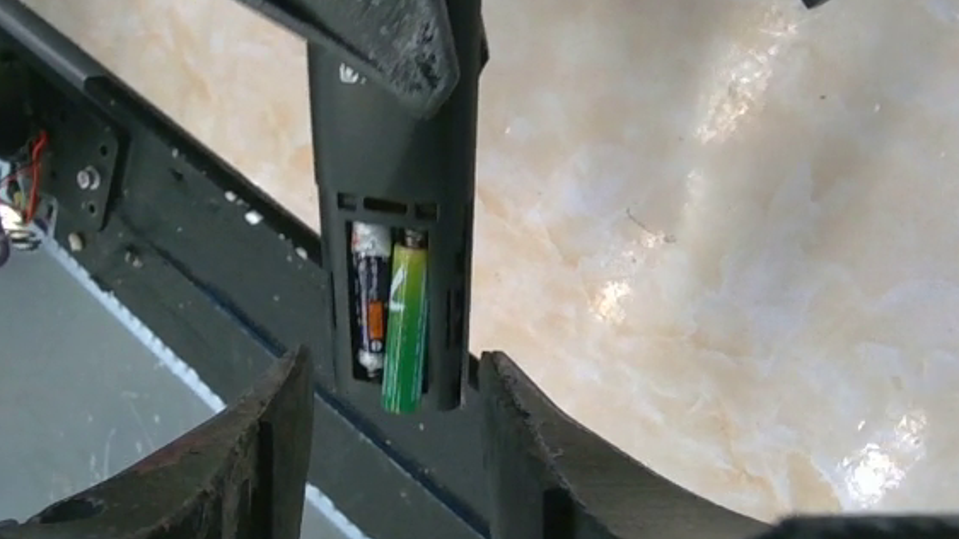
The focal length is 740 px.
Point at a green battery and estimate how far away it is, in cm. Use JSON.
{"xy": [412, 256], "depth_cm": 17.8}
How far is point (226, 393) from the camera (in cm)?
41.6
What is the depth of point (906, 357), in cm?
23.6
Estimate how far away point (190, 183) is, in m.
0.40
